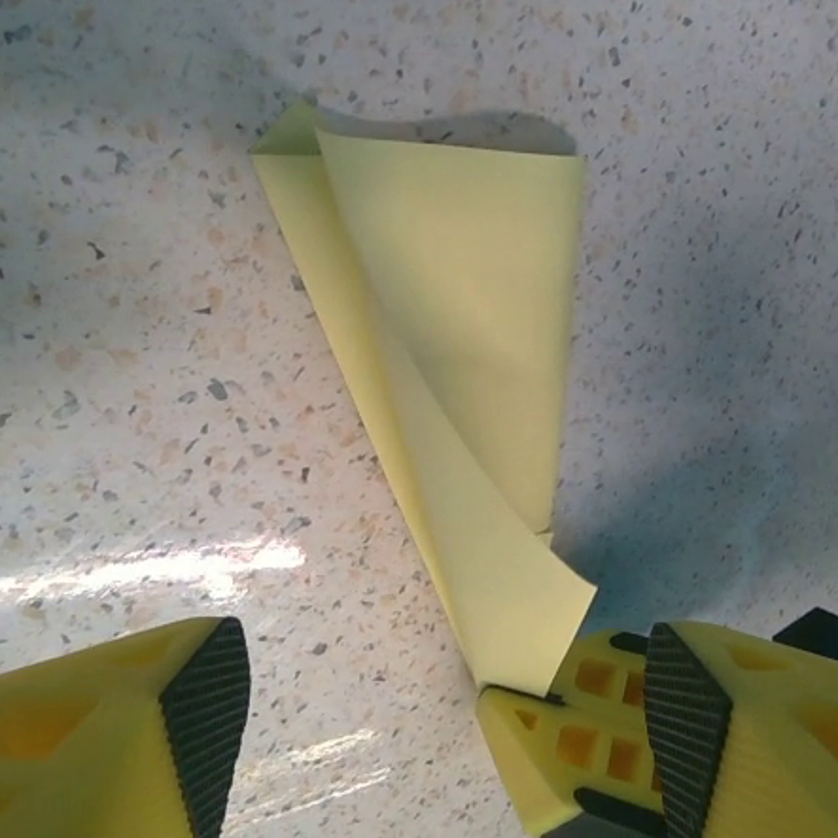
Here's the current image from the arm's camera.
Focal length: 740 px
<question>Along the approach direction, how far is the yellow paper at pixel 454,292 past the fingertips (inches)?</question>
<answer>3.6</answer>
